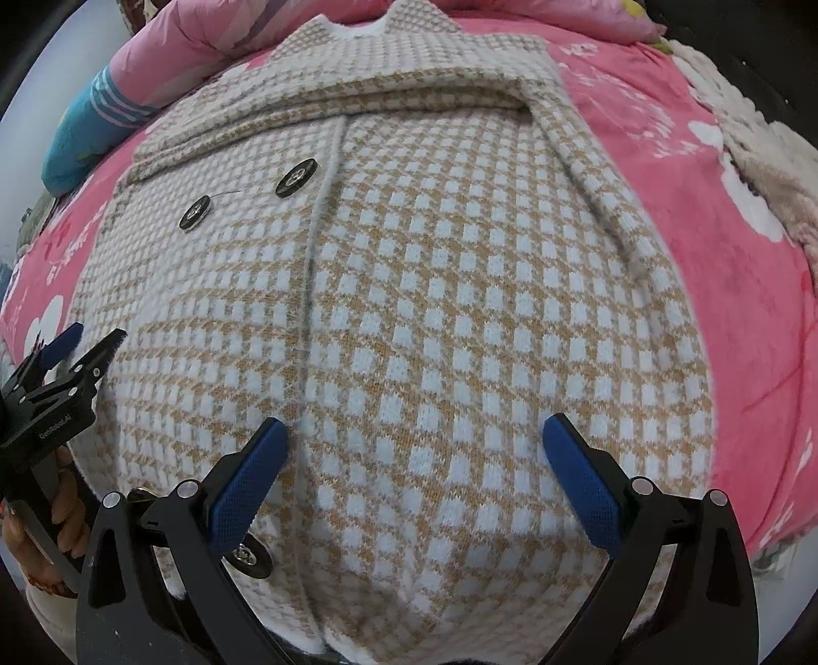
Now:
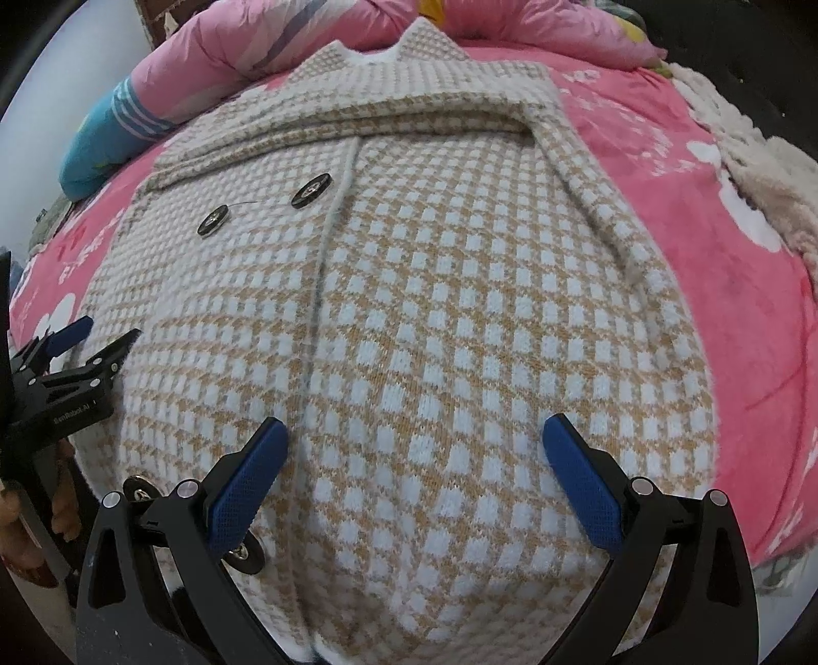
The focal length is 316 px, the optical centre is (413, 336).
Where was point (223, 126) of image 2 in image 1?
[204, 110]
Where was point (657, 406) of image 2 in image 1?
[657, 408]
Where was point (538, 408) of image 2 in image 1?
[538, 408]
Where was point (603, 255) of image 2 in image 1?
[606, 245]
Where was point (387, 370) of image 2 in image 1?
[384, 378]
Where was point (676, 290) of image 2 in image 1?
[681, 290]
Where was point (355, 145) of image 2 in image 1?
[341, 125]
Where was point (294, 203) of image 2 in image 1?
[279, 192]
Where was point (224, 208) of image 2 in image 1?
[206, 199]
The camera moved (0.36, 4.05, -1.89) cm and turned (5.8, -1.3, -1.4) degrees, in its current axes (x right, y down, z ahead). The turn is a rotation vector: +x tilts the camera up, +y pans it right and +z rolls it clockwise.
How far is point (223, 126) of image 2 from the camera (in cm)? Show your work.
Match in image 1: (204, 110)
Lens distortion: too large to triangulate
Depth ~ 76.7 cm
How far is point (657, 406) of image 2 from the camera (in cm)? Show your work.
Match in image 1: (657, 408)
Lens distortion: too large to triangulate
Depth ~ 31.2 cm
